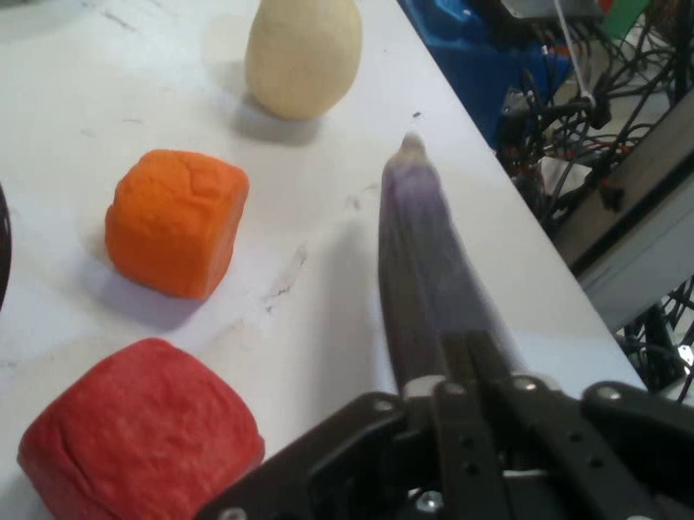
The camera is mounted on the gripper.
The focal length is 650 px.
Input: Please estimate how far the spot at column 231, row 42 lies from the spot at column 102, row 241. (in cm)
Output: 18.1
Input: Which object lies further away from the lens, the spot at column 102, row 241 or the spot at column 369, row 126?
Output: spot at column 369, row 126
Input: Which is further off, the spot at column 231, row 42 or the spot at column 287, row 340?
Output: spot at column 231, row 42
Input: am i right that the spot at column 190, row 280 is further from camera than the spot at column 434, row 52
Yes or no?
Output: no
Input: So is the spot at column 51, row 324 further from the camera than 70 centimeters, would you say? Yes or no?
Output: no
